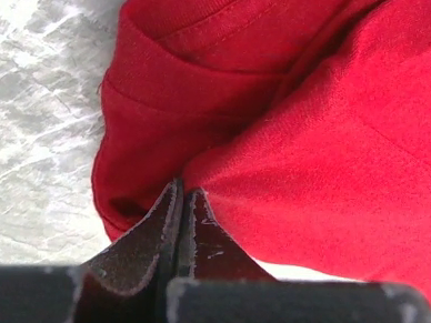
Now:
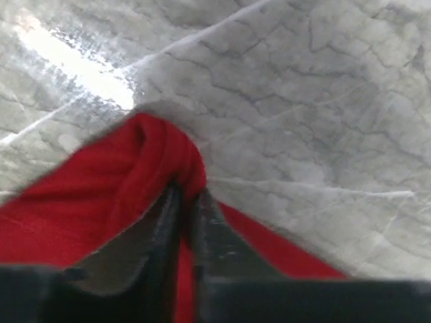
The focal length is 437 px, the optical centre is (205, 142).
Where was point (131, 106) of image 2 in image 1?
out of view
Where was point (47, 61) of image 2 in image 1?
out of view
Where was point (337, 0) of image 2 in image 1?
out of view
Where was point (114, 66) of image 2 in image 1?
out of view
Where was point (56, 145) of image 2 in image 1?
out of view
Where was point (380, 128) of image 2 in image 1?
out of view
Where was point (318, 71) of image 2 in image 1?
out of view
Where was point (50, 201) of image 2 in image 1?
out of view
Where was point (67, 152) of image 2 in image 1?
out of view
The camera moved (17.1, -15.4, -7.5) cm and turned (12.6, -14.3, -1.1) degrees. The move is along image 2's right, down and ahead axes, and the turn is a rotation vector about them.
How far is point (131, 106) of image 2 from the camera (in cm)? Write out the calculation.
Match in image 1: out of view, so can't triangulate
Estimated depth ≈ 13.9 cm
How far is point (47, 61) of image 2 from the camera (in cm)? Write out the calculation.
Match in image 1: out of view, so can't triangulate
Estimated depth ≈ 13.2 cm
